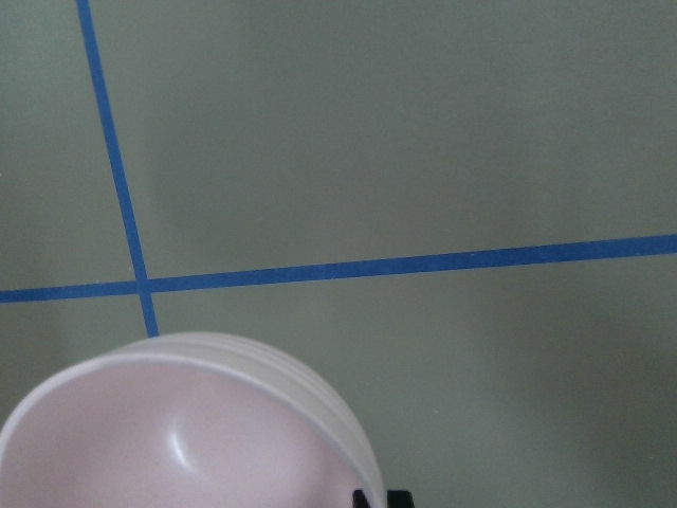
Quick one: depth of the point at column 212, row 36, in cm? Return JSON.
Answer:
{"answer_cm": 30.2}
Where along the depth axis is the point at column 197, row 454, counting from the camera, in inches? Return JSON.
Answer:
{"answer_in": 7.4}
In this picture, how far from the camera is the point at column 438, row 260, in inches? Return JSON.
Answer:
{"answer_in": 11.3}
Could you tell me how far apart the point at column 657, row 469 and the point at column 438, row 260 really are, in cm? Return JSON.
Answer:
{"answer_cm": 16.9}
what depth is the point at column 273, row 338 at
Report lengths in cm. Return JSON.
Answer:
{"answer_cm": 32.7}
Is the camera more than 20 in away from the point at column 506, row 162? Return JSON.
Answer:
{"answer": false}
